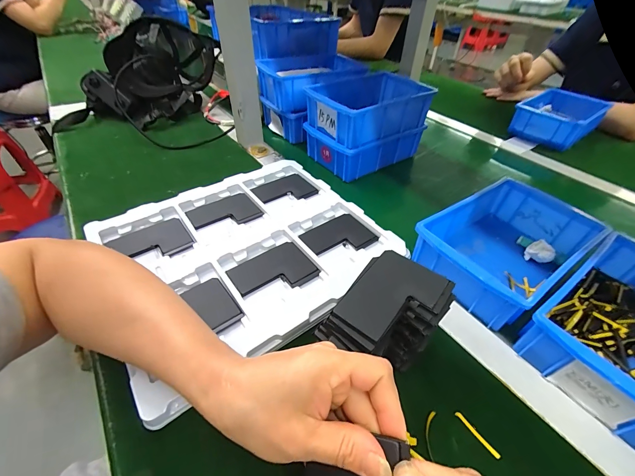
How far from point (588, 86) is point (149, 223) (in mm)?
1173

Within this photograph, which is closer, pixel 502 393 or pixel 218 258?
pixel 502 393

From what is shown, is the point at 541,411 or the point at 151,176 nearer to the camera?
the point at 541,411

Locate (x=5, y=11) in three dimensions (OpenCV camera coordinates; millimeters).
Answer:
(-1396, -1015, 1304)

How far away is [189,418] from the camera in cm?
24.0

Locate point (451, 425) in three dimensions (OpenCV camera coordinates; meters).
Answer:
(0.112, 0.158, 0.245)

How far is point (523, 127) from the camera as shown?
2.138ft

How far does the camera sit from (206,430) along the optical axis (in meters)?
0.234

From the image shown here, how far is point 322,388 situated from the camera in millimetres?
169

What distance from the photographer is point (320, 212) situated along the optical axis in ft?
1.387

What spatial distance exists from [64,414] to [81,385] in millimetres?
109

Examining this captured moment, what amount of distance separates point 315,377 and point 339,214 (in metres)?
0.286

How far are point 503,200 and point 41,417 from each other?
1199 millimetres

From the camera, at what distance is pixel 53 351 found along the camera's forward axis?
99.8cm

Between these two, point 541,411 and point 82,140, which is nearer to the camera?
point 541,411

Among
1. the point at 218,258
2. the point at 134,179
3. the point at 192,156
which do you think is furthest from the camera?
the point at 192,156

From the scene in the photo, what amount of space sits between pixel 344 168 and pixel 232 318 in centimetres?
31.1

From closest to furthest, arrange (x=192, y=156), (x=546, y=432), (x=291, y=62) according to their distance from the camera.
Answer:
1. (x=546, y=432)
2. (x=192, y=156)
3. (x=291, y=62)

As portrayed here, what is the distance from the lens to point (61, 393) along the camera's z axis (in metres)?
0.855

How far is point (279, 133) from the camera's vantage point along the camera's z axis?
63.4 cm

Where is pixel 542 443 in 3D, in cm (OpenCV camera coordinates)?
(18.3, 16.8, 23.8)

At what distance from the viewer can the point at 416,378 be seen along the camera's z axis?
0.267m

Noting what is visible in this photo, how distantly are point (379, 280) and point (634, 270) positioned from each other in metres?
0.324
